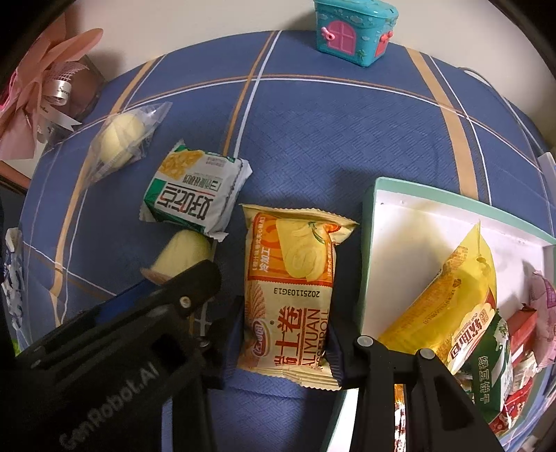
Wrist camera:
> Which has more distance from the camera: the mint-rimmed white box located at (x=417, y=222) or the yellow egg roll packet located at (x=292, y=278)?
mint-rimmed white box
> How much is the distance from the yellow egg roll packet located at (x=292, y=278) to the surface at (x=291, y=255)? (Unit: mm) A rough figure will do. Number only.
11
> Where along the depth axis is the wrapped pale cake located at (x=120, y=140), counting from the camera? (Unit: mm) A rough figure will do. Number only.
129
